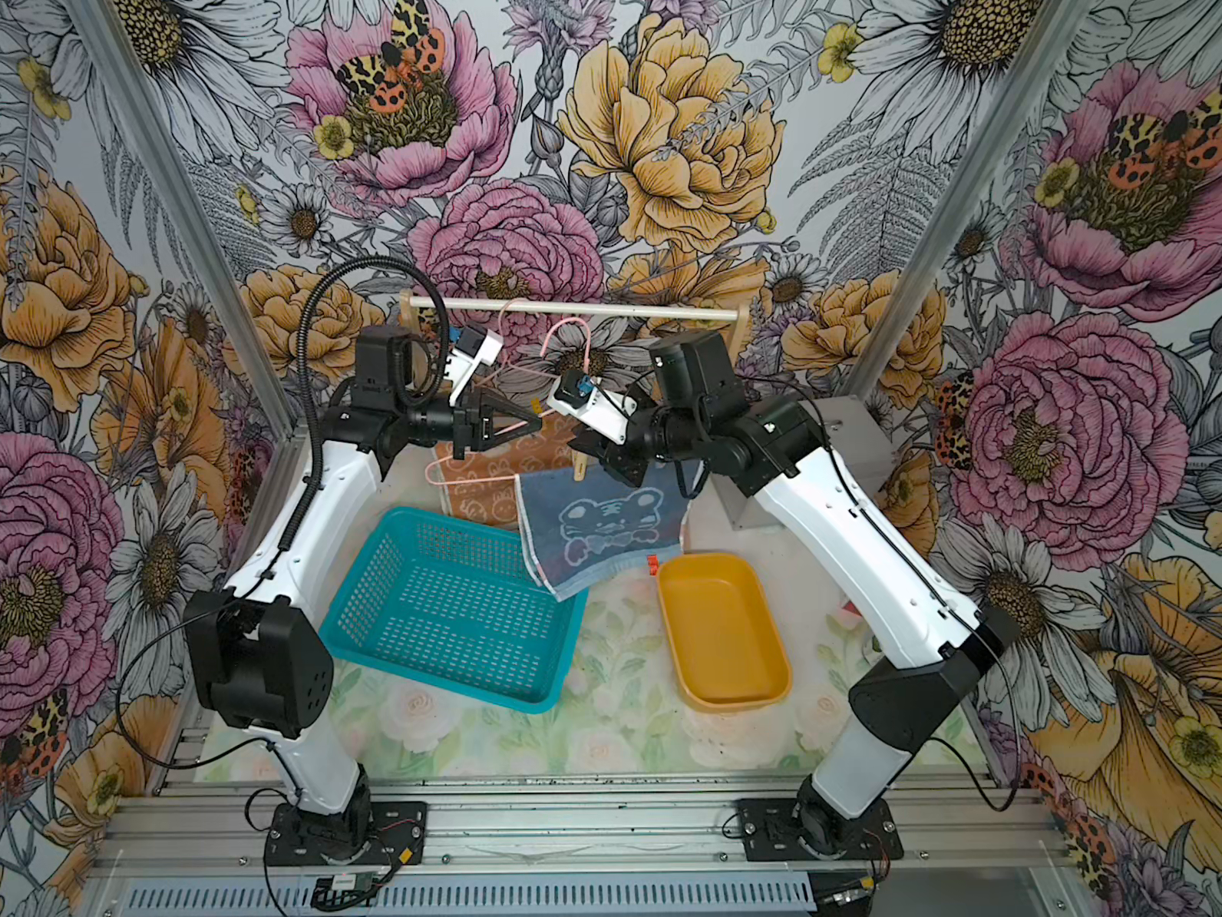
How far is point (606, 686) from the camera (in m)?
0.88
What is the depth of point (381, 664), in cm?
79.8
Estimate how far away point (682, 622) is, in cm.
93.7
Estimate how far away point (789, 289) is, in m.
1.04
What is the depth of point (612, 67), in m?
0.79
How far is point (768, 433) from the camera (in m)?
0.49
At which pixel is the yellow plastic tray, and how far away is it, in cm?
(724, 634), 91.5 cm
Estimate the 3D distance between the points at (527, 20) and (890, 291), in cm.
75.4
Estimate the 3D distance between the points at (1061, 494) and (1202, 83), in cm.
45.3
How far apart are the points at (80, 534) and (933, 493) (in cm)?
126.8
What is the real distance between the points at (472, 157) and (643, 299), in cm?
37.9
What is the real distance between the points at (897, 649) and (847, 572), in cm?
6.8
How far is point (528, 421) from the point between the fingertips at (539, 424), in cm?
1.5
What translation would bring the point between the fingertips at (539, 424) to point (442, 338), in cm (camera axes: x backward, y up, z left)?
6.1, 8.9, 10.6
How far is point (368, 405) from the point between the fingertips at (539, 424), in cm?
19.7
